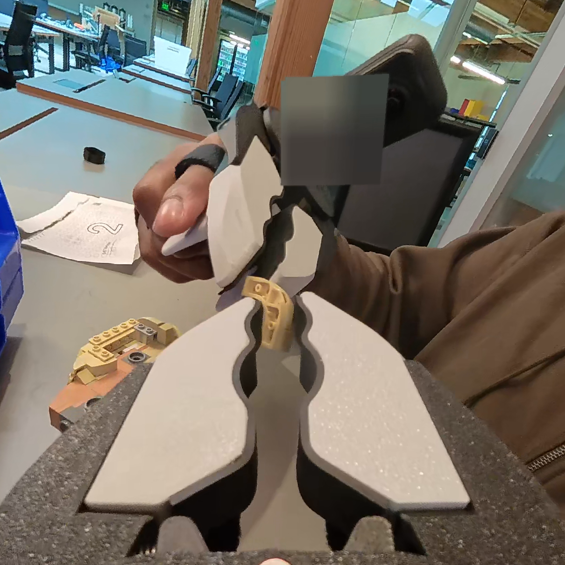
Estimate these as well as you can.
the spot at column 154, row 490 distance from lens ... 61 millimeters
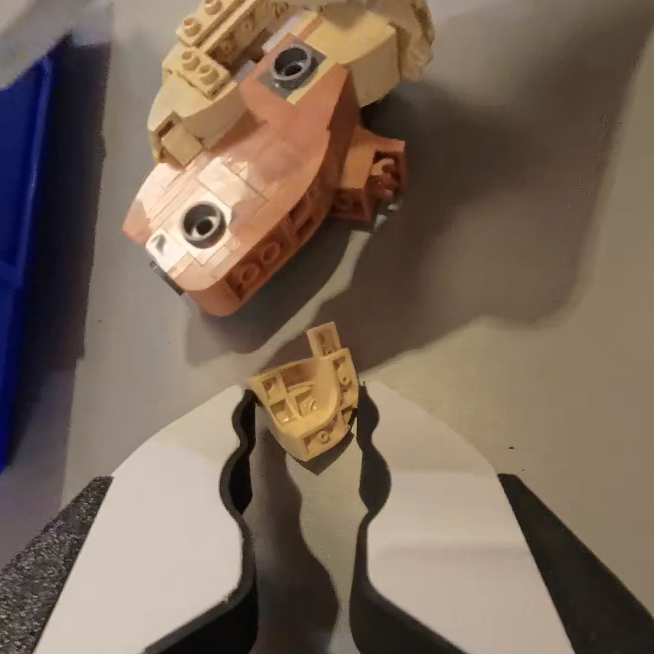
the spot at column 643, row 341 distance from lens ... 142 millimeters
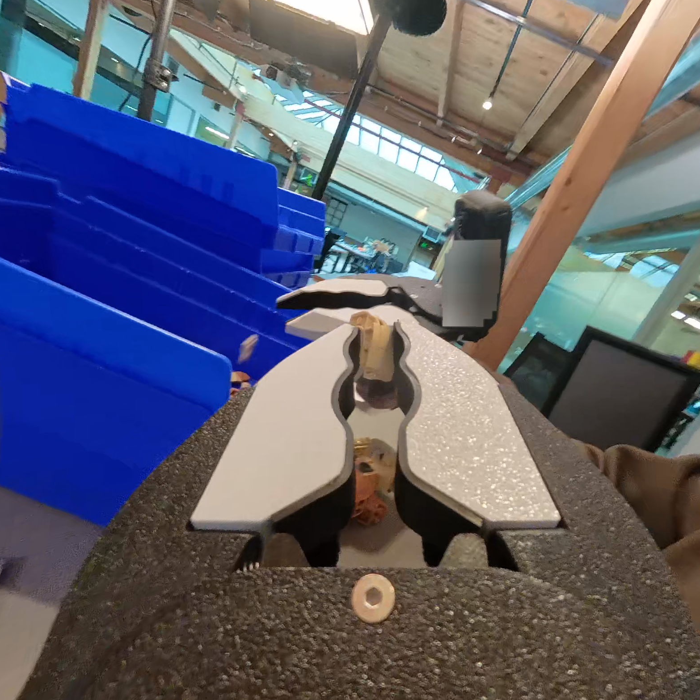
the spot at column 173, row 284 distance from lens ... 371 millimeters
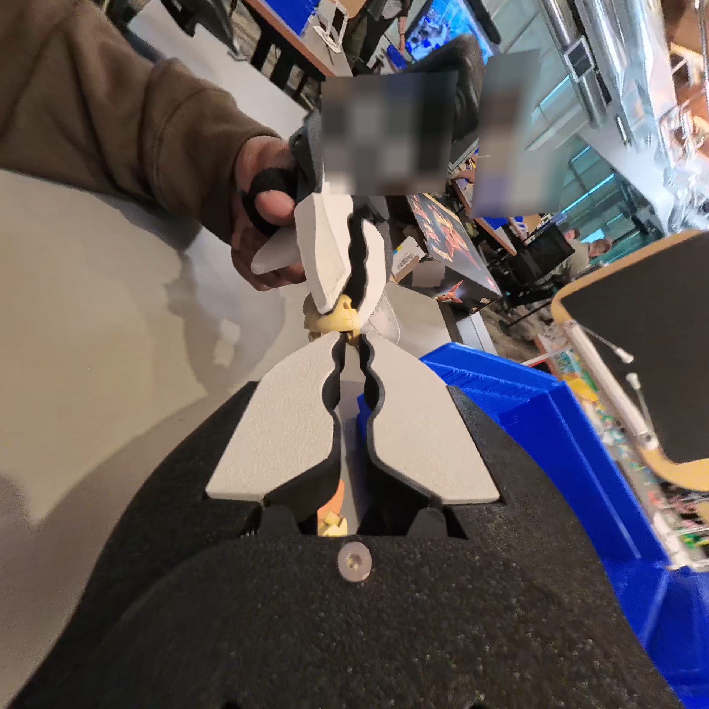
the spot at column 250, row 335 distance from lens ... 277 millimeters
